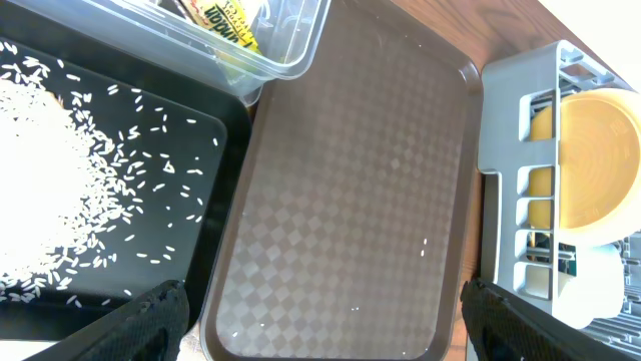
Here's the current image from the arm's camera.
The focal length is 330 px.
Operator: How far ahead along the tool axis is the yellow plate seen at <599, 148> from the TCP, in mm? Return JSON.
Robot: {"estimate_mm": 266}
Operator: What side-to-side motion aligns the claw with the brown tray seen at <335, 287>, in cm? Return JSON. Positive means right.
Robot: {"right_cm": 1.2}
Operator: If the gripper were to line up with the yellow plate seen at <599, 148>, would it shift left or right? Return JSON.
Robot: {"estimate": "right"}
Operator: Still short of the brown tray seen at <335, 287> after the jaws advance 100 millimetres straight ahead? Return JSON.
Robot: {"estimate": true}
